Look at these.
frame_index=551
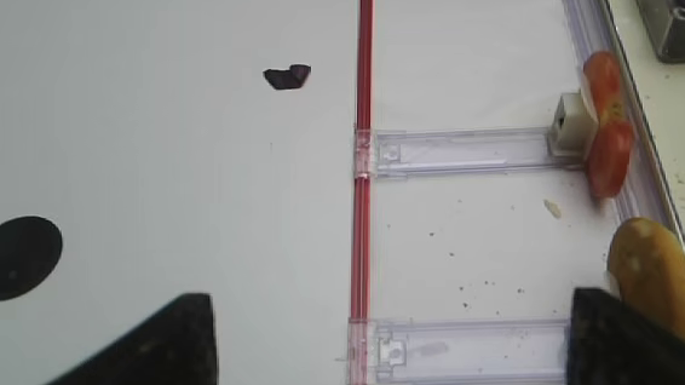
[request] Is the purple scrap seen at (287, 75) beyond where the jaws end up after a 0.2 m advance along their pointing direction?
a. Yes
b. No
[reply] a
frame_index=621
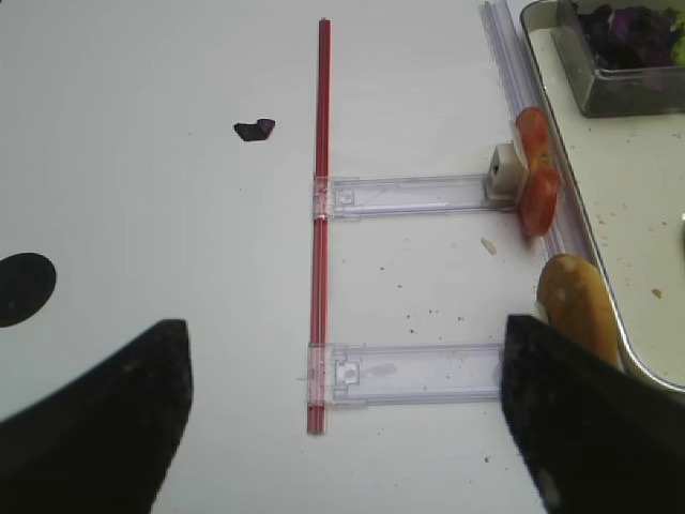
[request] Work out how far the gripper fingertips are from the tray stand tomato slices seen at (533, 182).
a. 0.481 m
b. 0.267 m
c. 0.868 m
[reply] b
